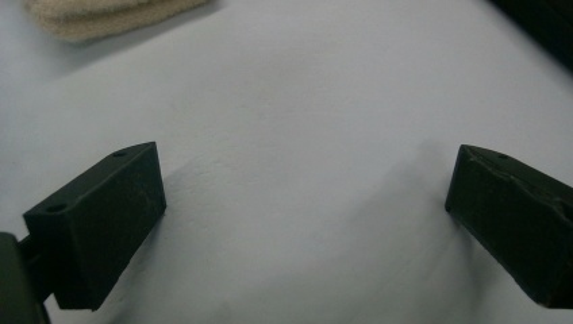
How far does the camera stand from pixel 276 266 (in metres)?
0.089

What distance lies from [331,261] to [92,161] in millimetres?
88

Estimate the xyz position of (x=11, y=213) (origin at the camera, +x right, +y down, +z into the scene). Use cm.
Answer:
(-8.9, 1.7, 9.4)

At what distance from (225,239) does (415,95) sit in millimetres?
92

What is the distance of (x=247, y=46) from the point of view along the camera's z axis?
126mm

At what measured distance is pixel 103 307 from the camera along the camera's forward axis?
0.083m

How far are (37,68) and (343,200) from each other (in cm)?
13.2

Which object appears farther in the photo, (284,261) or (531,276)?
(284,261)

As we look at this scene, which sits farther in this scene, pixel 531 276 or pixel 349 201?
pixel 349 201

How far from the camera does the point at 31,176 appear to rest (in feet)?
0.325

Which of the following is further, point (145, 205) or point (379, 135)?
point (379, 135)

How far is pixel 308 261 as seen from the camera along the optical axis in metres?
0.090

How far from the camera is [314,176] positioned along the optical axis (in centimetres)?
10.2

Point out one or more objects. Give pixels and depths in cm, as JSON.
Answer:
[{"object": "beige cuff", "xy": [102, 15], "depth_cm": 11.4}]

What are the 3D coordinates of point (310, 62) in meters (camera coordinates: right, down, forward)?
(0.010, -0.042, 0.124)

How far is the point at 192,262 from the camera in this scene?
0.089m

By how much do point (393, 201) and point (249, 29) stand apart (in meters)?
0.095

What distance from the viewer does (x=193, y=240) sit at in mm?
92
